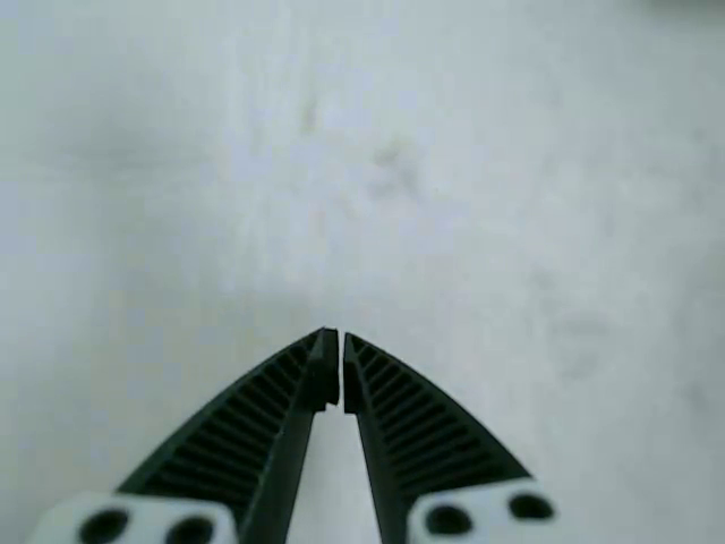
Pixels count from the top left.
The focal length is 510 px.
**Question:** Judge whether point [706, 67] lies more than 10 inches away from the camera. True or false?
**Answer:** False.

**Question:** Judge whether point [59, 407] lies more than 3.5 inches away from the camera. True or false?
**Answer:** True.

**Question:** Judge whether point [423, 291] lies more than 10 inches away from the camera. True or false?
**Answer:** False.

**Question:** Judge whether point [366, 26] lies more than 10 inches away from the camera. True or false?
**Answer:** False.

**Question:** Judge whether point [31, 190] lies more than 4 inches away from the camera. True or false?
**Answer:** True.

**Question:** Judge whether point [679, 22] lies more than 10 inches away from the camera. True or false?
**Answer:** False.

